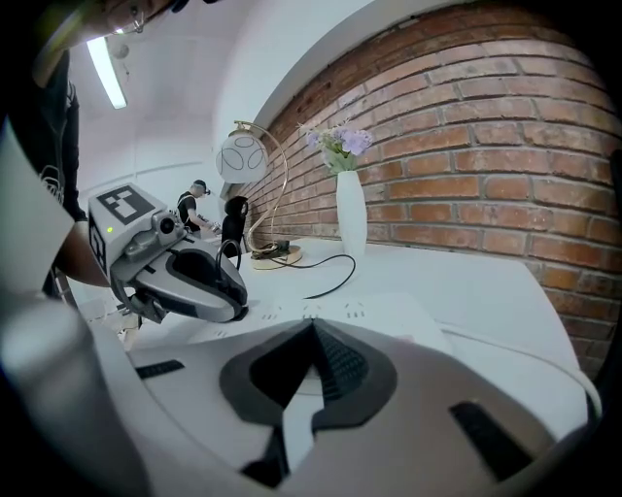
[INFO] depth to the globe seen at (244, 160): 11.1 in
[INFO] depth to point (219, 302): 4.6 in
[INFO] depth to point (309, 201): 26.1 in
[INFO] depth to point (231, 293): 5.4 in
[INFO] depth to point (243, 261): 19.0 in
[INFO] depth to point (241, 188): 60.1 in
